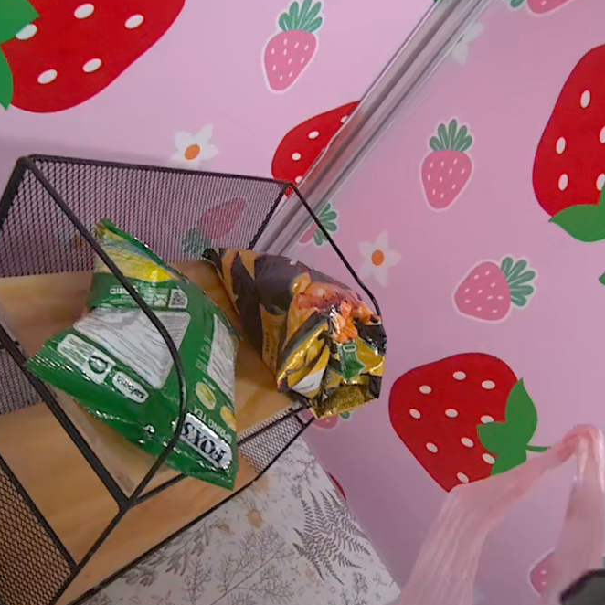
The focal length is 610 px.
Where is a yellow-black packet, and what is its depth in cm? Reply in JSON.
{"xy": [313, 327], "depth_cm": 42.2}
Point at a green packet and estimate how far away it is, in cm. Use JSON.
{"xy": [107, 358], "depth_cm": 33.8}
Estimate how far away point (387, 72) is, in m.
0.74
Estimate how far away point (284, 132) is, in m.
0.71
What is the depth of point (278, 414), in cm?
49.4
